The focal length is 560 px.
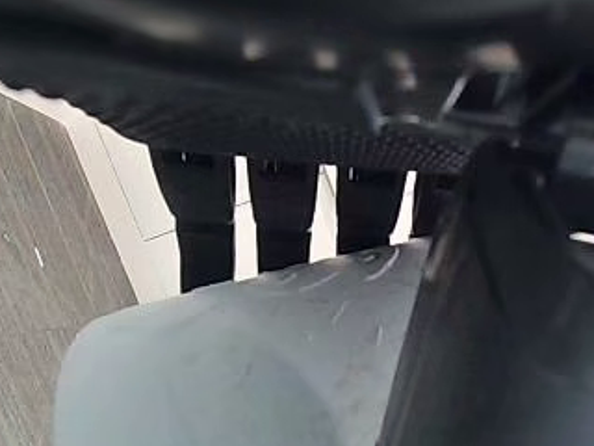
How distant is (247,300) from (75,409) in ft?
0.118

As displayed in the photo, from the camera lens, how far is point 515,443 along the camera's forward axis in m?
0.044

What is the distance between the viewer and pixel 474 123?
6.0cm

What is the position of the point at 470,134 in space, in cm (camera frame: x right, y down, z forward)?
(1.9, -1.0, 6.2)

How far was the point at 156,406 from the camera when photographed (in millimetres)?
99

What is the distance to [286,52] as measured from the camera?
0.053 meters

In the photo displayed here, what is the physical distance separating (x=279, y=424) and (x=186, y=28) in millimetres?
61

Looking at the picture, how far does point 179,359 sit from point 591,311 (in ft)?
0.255

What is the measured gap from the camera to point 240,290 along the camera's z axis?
11.0 centimetres

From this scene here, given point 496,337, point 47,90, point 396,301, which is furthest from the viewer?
point 396,301

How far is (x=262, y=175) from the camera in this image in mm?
138

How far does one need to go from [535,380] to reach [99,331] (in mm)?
90

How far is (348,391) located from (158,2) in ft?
0.200

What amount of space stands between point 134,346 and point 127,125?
1.77 inches

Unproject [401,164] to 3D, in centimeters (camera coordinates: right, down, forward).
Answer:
(1.9, -1.0, 10.0)

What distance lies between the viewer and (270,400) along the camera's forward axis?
92 millimetres

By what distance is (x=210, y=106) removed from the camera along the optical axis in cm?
6.3

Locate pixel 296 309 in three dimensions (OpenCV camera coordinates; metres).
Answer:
(0.000, 0.016, 0.102)

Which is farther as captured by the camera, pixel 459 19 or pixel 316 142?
pixel 316 142

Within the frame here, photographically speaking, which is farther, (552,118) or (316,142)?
(316,142)

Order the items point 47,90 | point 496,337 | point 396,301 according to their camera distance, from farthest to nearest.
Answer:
point 396,301 → point 47,90 → point 496,337

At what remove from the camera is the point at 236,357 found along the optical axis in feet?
0.323

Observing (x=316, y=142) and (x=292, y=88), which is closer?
(x=292, y=88)
